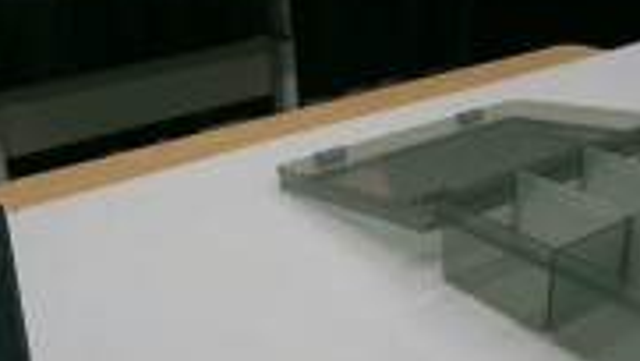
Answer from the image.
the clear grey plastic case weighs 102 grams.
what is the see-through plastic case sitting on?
a white surface on the table

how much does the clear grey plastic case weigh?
102 grams

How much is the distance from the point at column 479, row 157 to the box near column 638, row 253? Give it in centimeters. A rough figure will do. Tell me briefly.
roughly 17 centimetres

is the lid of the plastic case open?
yes, the lid is flipped open.

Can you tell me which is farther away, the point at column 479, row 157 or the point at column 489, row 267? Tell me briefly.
The point at column 479, row 157 is further.

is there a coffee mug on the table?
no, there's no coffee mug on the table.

